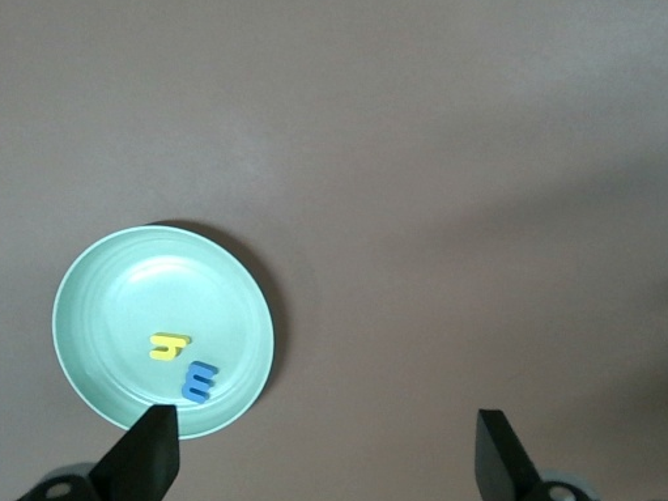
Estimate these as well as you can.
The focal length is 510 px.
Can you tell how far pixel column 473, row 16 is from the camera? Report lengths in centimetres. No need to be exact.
40 centimetres

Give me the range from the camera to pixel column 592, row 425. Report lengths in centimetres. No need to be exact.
47 centimetres

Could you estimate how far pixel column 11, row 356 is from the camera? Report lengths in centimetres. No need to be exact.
50 centimetres

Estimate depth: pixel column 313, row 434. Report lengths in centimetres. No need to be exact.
49 centimetres

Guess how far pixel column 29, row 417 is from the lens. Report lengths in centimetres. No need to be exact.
51 centimetres

